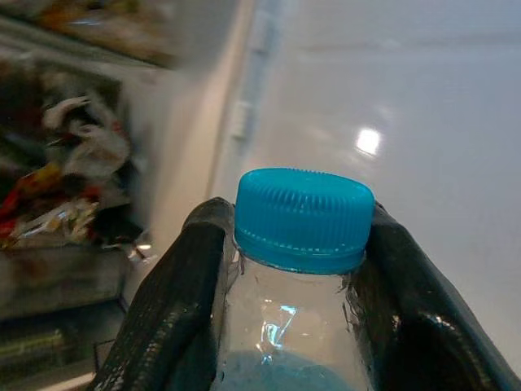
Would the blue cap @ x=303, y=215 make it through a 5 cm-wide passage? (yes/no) Yes.
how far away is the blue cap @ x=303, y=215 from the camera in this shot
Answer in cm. 6.4 cm.
